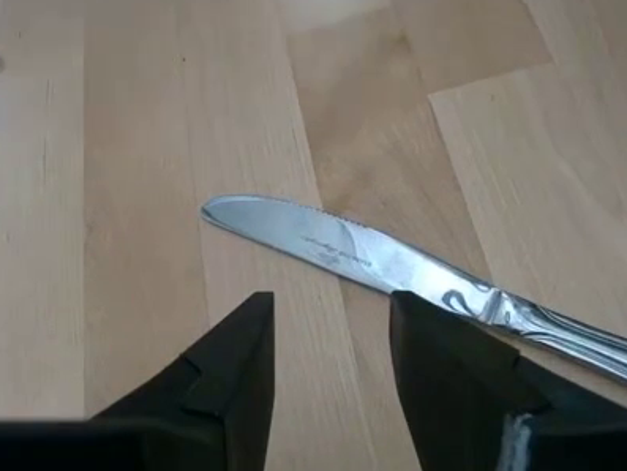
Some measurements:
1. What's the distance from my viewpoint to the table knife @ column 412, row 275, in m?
0.165 m
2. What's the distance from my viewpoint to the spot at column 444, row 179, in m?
0.179 m
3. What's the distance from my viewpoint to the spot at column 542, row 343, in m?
0.152 m
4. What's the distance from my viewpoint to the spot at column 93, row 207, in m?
0.197 m
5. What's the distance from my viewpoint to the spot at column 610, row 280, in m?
0.157 m
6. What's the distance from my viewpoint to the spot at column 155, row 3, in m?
0.237 m
